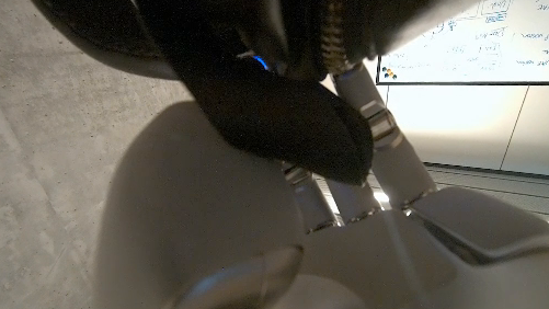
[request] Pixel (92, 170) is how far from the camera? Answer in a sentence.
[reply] Pixel (92, 170) is at a depth of 2.8 ft.
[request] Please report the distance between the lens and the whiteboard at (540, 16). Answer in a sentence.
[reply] The distance from the camera to the whiteboard at (540, 16) comes out to 4.4 ft.
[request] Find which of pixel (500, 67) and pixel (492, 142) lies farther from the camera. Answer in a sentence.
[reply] Of the two, pixel (500, 67) and pixel (492, 142), the farther is pixel (492, 142).
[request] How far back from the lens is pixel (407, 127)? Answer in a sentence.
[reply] The distance from the camera to pixel (407, 127) comes out to 6.8 ft.
